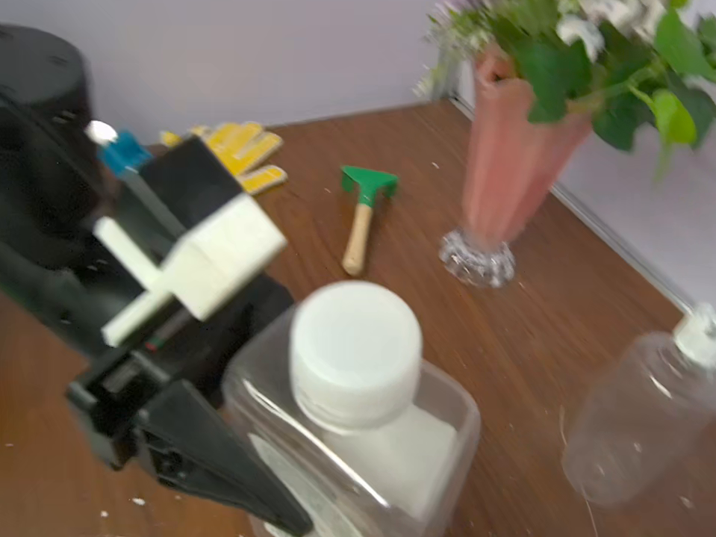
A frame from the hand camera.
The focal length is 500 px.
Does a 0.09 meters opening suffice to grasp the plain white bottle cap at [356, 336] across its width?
yes
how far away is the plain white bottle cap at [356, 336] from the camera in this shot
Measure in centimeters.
It's about 14.3 centimeters away.
